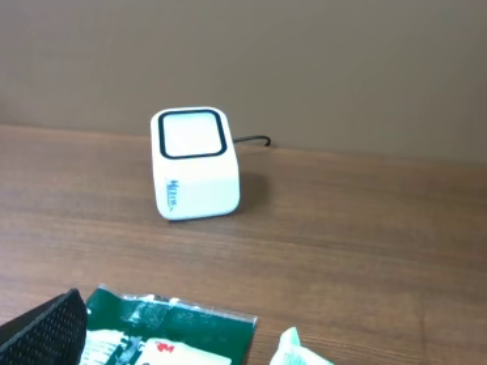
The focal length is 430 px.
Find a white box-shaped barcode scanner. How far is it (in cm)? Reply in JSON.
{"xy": [194, 156], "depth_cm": 45.2}
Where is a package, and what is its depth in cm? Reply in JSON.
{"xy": [165, 344], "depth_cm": 29.7}
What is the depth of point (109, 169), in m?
0.56
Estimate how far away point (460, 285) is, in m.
0.38
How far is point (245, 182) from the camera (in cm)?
53.6
